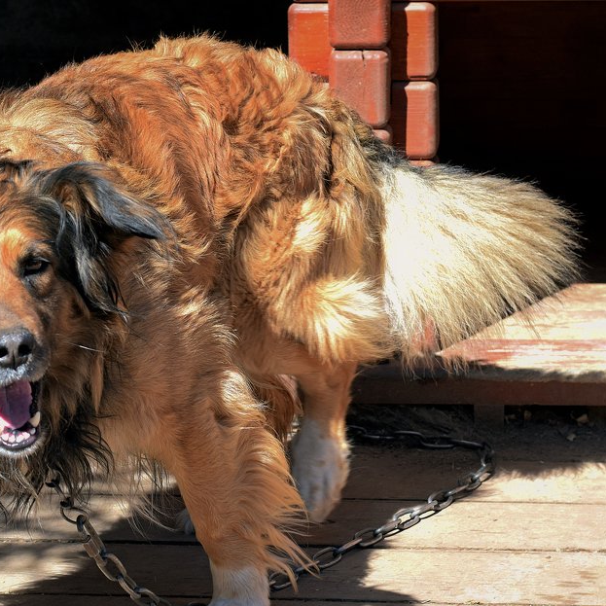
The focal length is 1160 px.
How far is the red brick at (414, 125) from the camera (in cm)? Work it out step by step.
Edge pixels: (413, 81), (415, 159)
True size ≈ 28.6 cm
Apparent size = √((415 - 413)² + (159 - 81)²) = 78 px
Distance = focal length · true size / apparent size = 1160 · 28.6 / 78 = 425.3 cm
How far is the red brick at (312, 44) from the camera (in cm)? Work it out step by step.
Edge pixels: (310, 2), (310, 72)
True size ≈ 25.1 cm
Apparent size = 72 - 2 = 70 px
Distance = focal length · true size / apparent size = 1160 · 25.1 / 70 = 415.9 cm
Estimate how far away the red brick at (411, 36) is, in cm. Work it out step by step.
Edge pixels: (413, 2), (413, 79)
True size ≈ 27.6 cm
Apparent size = 79 - 2 = 77 px
Distance = focal length · true size / apparent size = 1160 · 27.6 / 77 = 415.8 cm
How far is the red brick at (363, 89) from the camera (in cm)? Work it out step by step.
Edge pixels: (375, 49), (375, 128)
True size ≈ 27.1 cm
Apparent size = 128 - 49 = 79 px
Distance = focal length · true size / apparent size = 1160 · 27.1 / 79 = 397.9 cm
